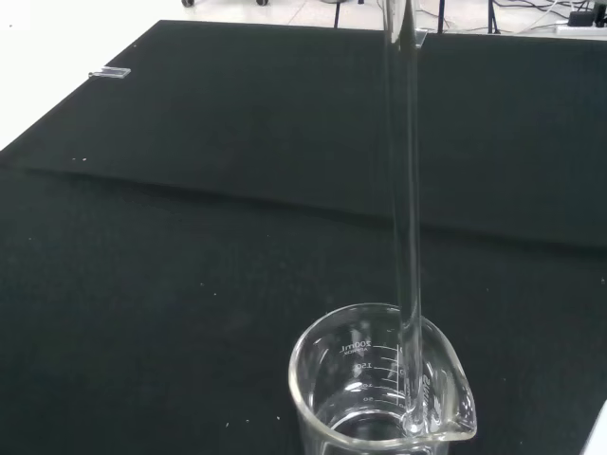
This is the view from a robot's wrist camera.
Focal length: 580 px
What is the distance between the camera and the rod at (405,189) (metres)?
about 0.458 m
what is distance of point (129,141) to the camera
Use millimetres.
about 550 mm
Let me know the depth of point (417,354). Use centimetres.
about 25.5 cm
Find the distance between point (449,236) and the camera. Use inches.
about 16.5 in
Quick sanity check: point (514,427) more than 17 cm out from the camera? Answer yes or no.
yes
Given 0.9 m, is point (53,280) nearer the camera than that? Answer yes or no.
yes
